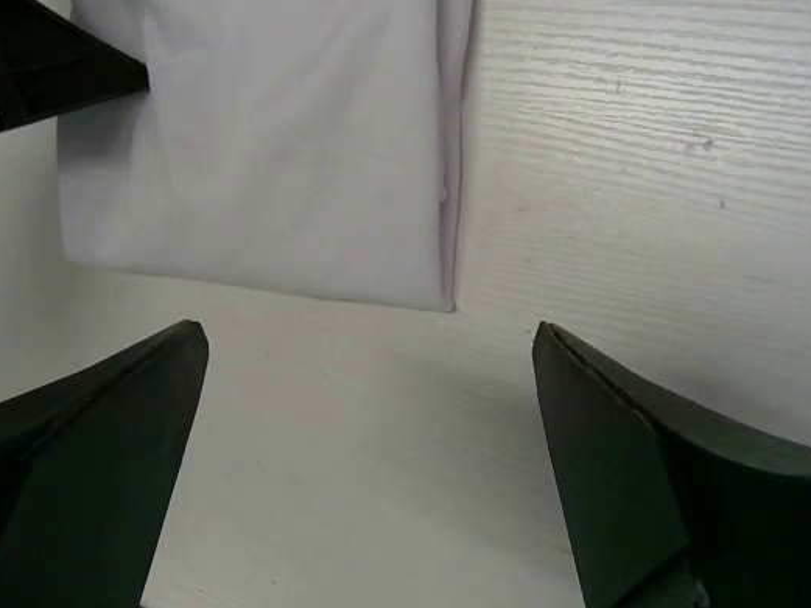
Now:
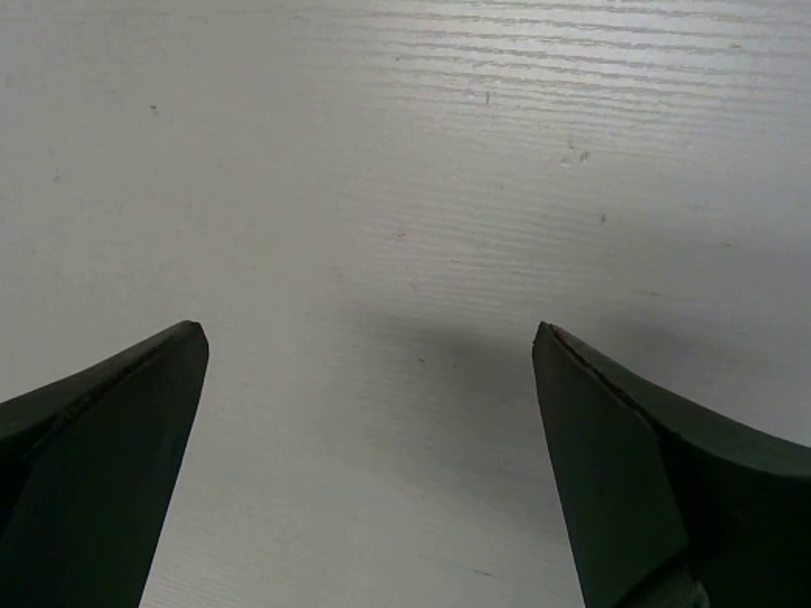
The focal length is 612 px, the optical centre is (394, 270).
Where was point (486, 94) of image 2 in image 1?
[617, 82]
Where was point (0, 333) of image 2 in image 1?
[134, 282]
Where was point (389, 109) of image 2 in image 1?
[523, 93]
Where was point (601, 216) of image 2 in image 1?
[721, 202]
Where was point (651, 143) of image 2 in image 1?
[777, 134]
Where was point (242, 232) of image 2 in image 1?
[369, 200]
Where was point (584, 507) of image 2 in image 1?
on the gripper
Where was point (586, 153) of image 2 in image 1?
[710, 140]
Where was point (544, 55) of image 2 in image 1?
[677, 48]
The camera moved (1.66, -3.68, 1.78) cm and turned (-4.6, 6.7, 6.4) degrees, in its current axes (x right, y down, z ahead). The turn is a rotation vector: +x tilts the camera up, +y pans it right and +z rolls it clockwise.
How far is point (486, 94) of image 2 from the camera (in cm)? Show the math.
Match in image 1: (617, 82)
Lens distortion: small
Corrected for the turn = (617, 82) rotated by (4.6, -6.7, -6.4) degrees = (520, 14)
Parallax in y = 14 - 94 = -80 px
Pixels from centre = 14 - 270 = -256 px
Depth = (focal length × move down - pixels from centre × move ahead) / parallax = (612 × (-3.68) - (-256) × 1.78) / (-80) = (-2252.16 - (-455.68)) / (-80) = -1796.48 / (-80) = 22.5 cm
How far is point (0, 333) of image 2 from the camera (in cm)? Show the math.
Match in image 1: (134, 282)
Lens distortion: small
Corrected for the turn = (134, 282) rotated by (4.6, -6.7, -6.4) degrees = (45, 267)
Parallax in y = 267 - 333 = -66 px
Pixels from centre = 267 - 270 = -3 px
Depth = (focal length × move down - pixels from centre × move ahead) / parallax = (612 × (-3.68) - (-3) × 1.78) / (-66) = (-2252.16 - (-5.34)) / (-66) = -2246.82 / (-66) = 34.0 cm
